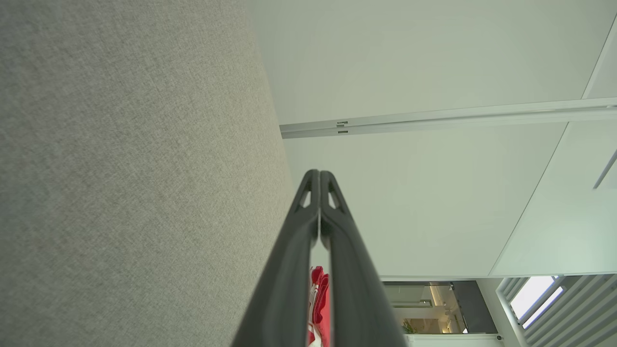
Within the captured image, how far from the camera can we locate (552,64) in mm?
633

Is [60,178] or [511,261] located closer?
[60,178]

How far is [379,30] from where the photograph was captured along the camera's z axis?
2.030ft

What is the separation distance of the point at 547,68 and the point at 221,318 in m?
0.973

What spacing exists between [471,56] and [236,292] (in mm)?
789

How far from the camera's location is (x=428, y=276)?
4.239 feet

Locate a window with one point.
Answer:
[535, 299]

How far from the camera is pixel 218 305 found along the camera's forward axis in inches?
8.87

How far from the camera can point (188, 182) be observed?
0.190m

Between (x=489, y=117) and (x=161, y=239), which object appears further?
(x=489, y=117)

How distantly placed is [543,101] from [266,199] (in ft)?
2.946

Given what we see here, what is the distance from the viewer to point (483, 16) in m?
0.579

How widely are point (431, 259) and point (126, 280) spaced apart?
1.374 metres

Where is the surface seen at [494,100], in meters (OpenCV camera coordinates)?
(0.570, -0.200, 0.709)

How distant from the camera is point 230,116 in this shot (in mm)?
255

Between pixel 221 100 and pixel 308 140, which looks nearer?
pixel 221 100

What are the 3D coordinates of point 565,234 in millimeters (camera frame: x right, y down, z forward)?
(1202, 326, 1044)

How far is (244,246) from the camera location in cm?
27.4
